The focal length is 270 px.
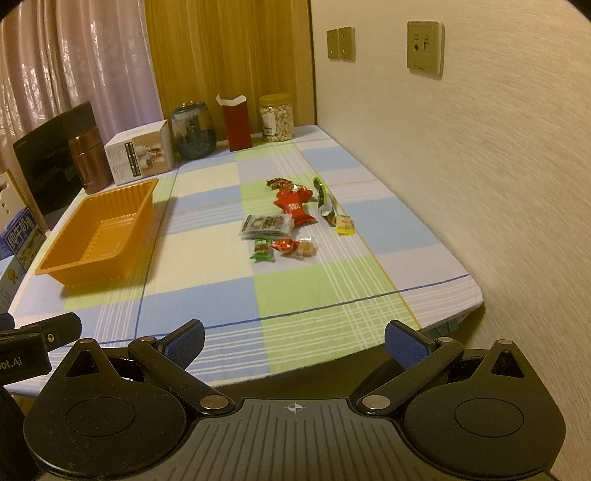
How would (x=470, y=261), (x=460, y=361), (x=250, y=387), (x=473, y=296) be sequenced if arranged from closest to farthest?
(x=460, y=361) < (x=250, y=387) < (x=473, y=296) < (x=470, y=261)

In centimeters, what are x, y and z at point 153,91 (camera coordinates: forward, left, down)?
(126.6, 83.8, -97.5)

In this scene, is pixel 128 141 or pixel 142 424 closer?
pixel 142 424

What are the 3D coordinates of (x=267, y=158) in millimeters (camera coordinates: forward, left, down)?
(689, 70, -255)

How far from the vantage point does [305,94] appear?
807 mm

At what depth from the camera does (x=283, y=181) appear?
0.554 metres

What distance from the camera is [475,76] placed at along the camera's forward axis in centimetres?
22.8

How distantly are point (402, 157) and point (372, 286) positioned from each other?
0.266 metres

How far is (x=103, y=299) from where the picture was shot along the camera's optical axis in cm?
36.2

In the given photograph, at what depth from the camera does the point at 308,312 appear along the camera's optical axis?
0.326 meters

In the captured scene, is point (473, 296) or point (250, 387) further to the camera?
point (473, 296)

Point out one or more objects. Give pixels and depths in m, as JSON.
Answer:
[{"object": "checked tablecloth", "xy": [207, 255], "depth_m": 0.422}, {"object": "flat dark packet", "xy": [266, 226], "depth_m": 0.426}]

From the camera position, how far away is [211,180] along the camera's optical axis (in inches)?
24.76

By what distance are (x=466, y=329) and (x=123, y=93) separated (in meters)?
1.929

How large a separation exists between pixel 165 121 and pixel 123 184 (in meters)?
0.223

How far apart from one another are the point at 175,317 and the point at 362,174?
47.3 centimetres

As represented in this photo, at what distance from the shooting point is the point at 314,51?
2.302 feet

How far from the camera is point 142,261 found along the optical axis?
42.7 cm
